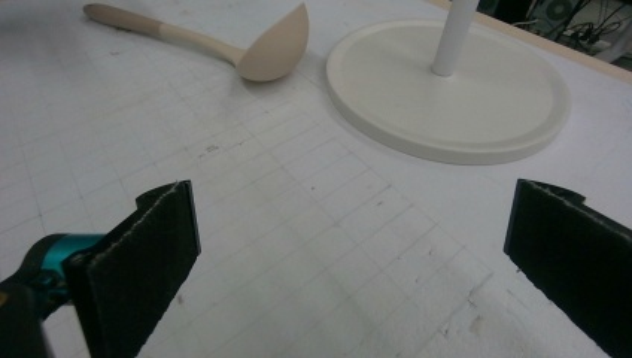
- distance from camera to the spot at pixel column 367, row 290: 17.0 centimeters
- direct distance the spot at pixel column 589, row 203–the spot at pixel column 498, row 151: 6.3 centimeters
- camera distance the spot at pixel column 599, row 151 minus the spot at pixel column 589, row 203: 3.2 centimeters
